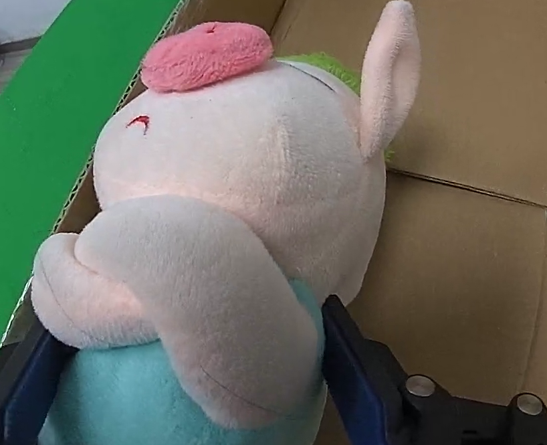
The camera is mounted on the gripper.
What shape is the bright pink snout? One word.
Oval
What distance is the point at x=216, y=152 from the camera at?
~9 cm
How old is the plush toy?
Can't tell from the photo.
is the teal shirt @ x=158, y=444 closer than 10 cm to the camera
Yes
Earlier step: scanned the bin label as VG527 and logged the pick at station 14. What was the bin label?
It was VG527.
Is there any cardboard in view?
Yes, there is cardboard in view.
